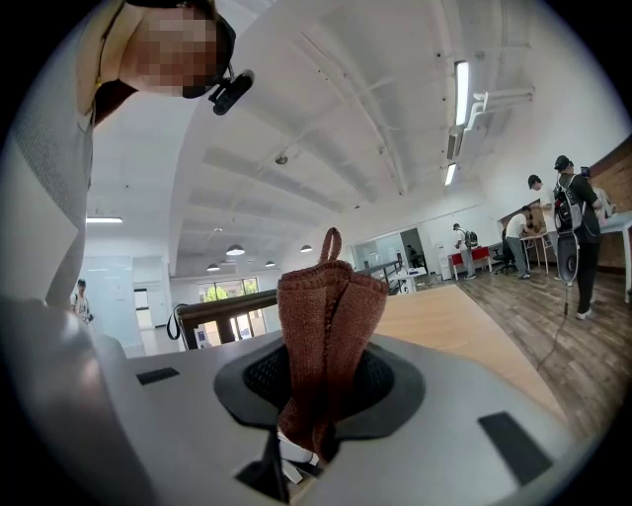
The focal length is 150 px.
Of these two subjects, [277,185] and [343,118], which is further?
[277,185]

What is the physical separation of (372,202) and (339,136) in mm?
4032

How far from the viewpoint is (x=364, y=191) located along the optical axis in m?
5.115

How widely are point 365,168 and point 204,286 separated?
9.244 meters

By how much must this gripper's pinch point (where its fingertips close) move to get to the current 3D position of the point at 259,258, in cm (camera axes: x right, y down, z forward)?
(-371.8, 10.4, 865.9)

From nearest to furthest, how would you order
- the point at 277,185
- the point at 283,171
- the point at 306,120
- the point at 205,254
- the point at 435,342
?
the point at 435,342 < the point at 306,120 < the point at 283,171 < the point at 277,185 < the point at 205,254

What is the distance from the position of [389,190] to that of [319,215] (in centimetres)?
316.2

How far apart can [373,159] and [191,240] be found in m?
7.624

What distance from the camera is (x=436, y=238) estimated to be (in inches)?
186.93

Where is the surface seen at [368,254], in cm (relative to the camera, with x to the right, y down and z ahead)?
(245.2, -7.0, 731.8)

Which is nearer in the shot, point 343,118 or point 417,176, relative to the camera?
point 343,118

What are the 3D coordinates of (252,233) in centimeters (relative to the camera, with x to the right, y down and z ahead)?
(-310.4, -101.5, 646.1)

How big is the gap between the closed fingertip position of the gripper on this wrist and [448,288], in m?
1.319

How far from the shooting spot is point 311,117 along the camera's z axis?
209.2 centimetres

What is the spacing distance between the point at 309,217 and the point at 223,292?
21.322 ft

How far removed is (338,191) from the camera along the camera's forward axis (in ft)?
16.141

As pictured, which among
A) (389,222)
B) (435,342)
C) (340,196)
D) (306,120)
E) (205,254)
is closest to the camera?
(435,342)

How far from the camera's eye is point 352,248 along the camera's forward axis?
23.854 ft

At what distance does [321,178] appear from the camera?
4072 mm

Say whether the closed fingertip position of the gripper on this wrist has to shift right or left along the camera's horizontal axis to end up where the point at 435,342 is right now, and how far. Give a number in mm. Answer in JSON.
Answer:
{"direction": "right", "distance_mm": 411}

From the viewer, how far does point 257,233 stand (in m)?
6.642

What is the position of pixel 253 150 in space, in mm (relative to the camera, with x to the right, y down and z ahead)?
(-1423, -2242, 2645)

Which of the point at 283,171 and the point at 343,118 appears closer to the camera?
the point at 343,118

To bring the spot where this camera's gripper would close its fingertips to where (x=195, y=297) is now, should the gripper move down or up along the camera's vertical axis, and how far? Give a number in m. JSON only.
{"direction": "down", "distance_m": 2.194}

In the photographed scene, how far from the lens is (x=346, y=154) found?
3.187 meters

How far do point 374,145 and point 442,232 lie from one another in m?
4.053

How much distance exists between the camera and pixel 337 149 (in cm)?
299.6
